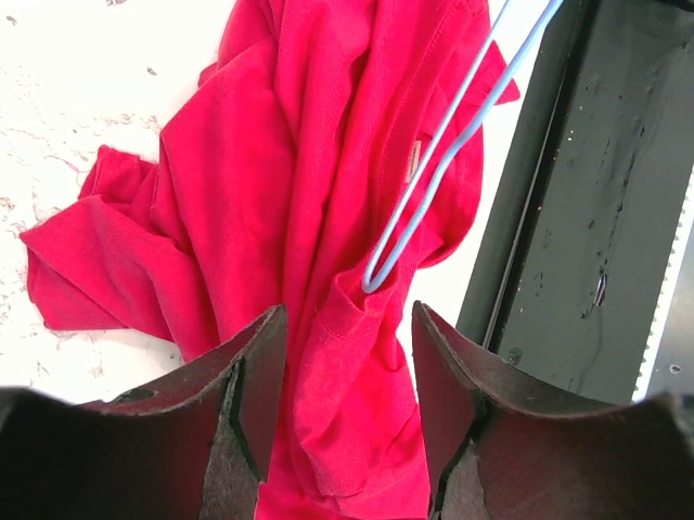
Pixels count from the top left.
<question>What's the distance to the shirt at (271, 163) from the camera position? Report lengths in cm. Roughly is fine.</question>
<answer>22 cm, roughly.</answer>
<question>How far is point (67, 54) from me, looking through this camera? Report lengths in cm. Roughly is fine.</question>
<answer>Its depth is about 25 cm.</answer>
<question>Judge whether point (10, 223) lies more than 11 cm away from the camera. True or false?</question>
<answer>true</answer>
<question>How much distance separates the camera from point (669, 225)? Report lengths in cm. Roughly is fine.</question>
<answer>Somewhere near 32 cm.</answer>
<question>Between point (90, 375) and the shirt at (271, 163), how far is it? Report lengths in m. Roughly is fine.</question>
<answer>I'd say 0.16 m.</answer>
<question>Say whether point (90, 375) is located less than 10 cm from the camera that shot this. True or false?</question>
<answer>false</answer>
